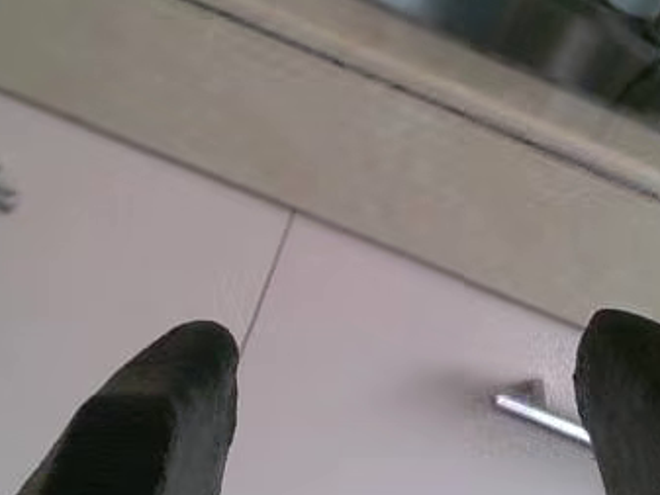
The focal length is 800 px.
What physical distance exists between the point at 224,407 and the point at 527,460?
34.3cm

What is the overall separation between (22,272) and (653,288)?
1.004ft

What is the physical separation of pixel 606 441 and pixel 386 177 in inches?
9.97

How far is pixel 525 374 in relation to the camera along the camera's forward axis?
38.2 cm

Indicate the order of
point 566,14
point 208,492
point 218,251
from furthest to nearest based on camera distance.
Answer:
point 566,14 > point 218,251 > point 208,492

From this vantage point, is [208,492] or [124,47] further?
[124,47]

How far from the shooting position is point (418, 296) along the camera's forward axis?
37.2 centimetres

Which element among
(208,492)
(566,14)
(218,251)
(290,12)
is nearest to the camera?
(208,492)

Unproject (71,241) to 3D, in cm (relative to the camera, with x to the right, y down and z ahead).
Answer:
(-12.8, -0.3, 39.5)

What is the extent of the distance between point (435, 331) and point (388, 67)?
129 millimetres

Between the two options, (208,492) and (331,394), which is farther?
(331,394)

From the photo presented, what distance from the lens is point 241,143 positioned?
1.143ft

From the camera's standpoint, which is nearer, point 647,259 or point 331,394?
point 647,259

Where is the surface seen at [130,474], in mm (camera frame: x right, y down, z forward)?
(-16, 18, 64)

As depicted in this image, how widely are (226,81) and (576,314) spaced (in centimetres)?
18.5

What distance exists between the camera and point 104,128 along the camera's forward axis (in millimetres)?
357

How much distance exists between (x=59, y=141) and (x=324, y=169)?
0.12 metres

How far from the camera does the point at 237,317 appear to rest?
0.40 m

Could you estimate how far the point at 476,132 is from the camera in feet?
1.07

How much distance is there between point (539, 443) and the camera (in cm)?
40.0

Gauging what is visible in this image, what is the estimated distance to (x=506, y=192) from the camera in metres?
0.34

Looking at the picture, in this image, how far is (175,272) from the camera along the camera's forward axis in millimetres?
394

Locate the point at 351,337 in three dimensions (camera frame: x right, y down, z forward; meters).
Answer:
(0.010, 0.045, 0.393)
